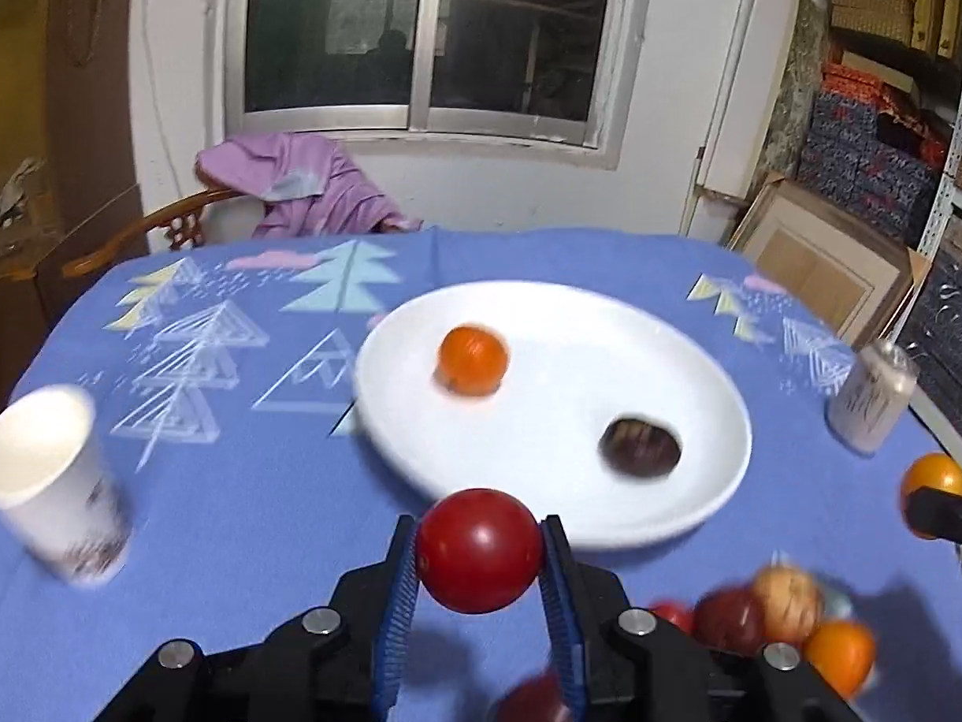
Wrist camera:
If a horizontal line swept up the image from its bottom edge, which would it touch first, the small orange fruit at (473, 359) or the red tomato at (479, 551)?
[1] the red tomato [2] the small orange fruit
1
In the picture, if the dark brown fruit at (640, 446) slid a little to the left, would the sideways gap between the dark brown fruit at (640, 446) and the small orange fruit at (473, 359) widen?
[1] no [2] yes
1
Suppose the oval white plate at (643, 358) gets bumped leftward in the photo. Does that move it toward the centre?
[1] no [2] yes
2
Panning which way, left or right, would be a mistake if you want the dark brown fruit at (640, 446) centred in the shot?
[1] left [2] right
1
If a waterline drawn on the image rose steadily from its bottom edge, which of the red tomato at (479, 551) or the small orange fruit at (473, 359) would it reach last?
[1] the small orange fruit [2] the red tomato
1
